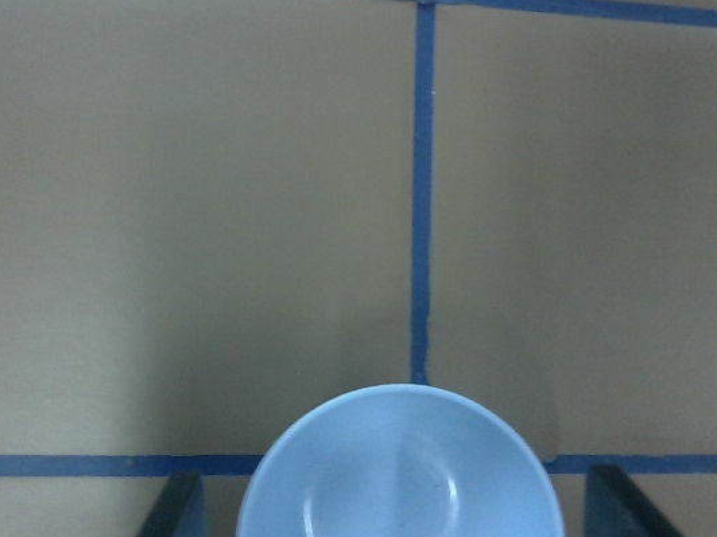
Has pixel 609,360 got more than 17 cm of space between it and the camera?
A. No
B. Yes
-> B
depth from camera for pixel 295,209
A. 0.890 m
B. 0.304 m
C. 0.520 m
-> B
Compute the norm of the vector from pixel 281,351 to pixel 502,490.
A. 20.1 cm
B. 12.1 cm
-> B
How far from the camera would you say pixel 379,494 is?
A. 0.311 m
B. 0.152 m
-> A
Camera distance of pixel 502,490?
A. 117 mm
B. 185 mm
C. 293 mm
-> C
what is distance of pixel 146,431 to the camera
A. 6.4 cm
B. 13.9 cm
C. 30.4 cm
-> C
